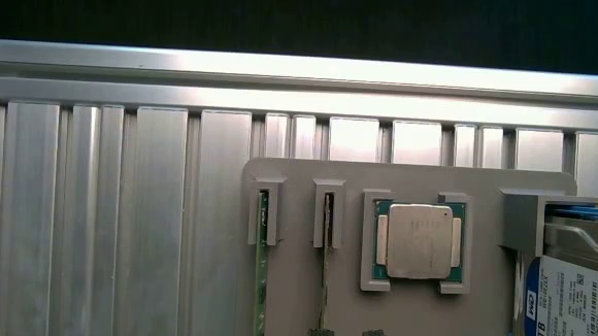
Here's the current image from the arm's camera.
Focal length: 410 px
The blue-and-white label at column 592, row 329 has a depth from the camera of 18 cm.
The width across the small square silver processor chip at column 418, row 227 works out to 4 cm.
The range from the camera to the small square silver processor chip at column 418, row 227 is 24 cm.
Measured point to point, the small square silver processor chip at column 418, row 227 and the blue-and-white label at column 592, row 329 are 10 cm apart.
